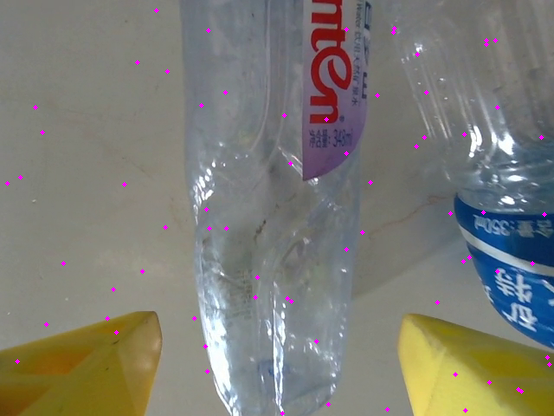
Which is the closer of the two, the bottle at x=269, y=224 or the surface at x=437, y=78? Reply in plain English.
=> Out of the bottle at x=269, y=224 and the surface at x=437, y=78, closest to the camera is the bottle at x=269, y=224.
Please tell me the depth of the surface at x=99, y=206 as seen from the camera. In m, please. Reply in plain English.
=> The surface at x=99, y=206 has a depth from the camera of 0.146 m.
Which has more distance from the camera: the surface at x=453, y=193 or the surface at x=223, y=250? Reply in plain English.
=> As for the surface at x=223, y=250 and the surface at x=453, y=193, the farther away is the surface at x=453, y=193.
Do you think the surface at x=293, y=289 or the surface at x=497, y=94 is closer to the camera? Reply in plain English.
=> In the comparison between the surface at x=293, y=289 and the surface at x=497, y=94, the closer to the camera is the surface at x=497, y=94.
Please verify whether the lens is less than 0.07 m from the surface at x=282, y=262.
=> No.
